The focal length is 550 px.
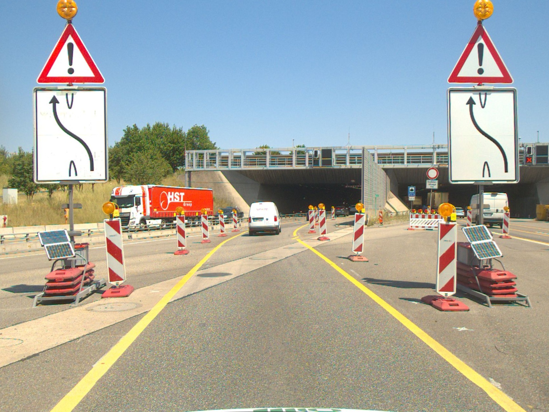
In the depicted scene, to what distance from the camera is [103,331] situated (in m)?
6.52

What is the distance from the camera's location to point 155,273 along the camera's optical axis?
12501 mm

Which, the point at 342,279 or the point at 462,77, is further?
the point at 342,279

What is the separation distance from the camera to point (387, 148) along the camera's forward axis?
7281 cm

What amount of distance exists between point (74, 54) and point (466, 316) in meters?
7.62

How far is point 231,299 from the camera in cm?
880

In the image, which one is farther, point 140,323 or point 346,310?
point 346,310

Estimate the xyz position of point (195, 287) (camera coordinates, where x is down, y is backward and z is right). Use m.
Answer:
(1.39, -9.89, -1.41)

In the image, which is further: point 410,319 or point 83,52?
point 83,52

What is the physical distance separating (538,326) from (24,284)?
381 inches

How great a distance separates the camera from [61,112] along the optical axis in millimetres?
9642

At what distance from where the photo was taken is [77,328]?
6659 mm

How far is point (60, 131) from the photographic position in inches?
379

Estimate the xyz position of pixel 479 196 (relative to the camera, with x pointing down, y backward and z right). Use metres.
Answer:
(-0.68, -43.10, 15.86)

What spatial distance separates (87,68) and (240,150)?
219 ft

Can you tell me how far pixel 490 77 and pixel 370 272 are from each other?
4.73m

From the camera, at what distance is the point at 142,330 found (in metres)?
6.57

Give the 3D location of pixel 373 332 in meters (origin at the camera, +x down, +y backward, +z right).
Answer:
(1.44, -6.62, 1.18)

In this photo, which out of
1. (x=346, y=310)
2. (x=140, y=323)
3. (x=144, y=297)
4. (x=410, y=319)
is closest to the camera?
(x=140, y=323)

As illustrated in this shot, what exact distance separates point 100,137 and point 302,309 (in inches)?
182

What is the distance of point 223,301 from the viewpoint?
338 inches

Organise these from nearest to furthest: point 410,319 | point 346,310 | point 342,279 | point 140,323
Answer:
1. point 140,323
2. point 410,319
3. point 346,310
4. point 342,279

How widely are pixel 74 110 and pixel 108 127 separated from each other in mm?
649
